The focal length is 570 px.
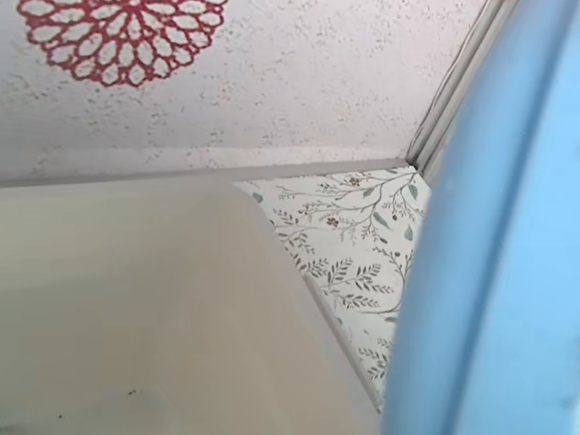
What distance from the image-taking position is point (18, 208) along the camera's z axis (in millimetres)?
328

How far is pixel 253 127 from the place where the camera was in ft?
2.323

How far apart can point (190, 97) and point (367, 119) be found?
25.5 cm

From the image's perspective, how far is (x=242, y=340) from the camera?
0.397 metres

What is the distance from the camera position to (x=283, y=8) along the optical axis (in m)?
0.603

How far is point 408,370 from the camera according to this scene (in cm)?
6.3

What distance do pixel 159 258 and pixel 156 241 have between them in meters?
0.015

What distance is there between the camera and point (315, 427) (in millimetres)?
336

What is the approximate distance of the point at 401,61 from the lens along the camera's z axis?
2.415 ft

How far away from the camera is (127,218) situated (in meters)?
0.360

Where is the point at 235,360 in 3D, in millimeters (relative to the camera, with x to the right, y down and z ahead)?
(-30, 85, 404)

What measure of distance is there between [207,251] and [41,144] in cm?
28.3

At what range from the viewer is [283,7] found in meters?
0.603

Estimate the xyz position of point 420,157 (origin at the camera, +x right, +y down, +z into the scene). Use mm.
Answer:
(204, -89, 871)

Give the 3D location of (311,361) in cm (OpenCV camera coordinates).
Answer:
(1.5, 7.5, 33.8)
